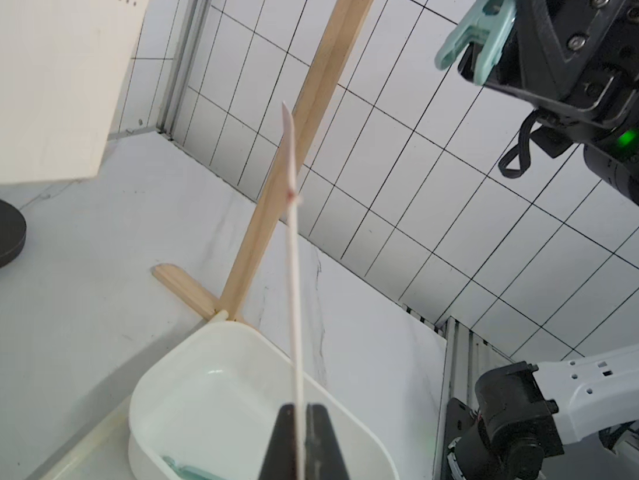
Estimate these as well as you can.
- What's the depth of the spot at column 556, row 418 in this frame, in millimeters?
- approximately 439 millimeters
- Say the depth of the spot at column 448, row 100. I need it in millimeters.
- approximately 633 millimeters
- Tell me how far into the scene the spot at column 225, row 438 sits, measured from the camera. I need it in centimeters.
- approximately 40.6 centimeters
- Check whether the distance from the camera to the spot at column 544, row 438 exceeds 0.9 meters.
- no
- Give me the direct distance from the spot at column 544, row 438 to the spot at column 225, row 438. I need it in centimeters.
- approximately 32.9 centimeters
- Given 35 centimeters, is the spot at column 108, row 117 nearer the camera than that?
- yes
